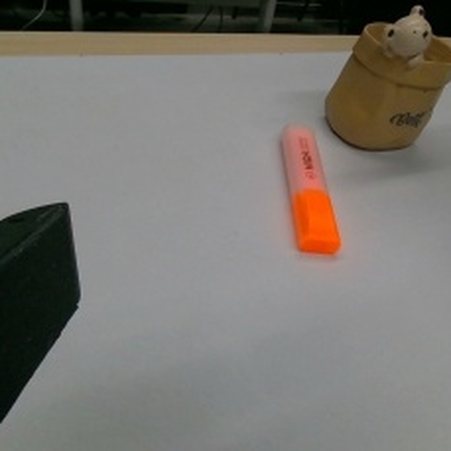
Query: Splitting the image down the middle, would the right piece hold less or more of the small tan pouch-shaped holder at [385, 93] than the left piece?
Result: More.
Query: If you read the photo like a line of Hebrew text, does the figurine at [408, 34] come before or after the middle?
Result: Before.
